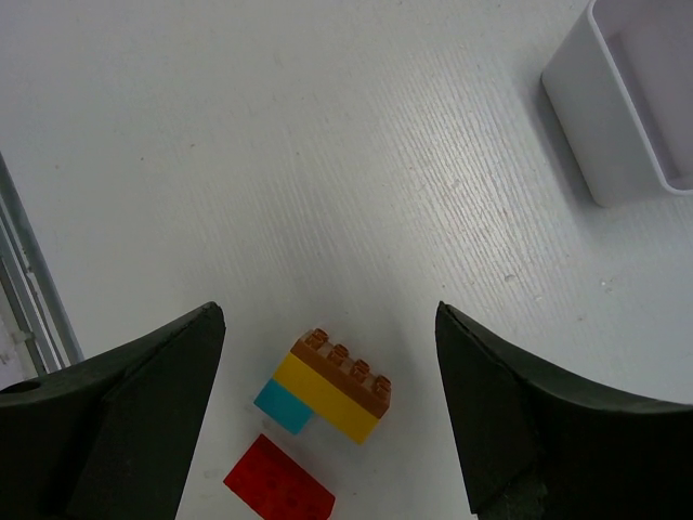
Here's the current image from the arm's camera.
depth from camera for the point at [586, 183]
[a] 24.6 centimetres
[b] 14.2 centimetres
[a]
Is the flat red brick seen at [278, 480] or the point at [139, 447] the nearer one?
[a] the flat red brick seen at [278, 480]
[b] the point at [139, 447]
[b]
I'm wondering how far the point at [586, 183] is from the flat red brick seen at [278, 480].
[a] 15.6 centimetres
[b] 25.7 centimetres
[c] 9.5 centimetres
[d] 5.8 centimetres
[b]
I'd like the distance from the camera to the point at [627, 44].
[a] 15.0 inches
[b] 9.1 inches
[b]
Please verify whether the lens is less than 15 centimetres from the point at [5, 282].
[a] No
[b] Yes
[a]
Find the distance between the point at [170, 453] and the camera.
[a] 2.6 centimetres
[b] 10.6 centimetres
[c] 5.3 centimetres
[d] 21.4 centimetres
[b]
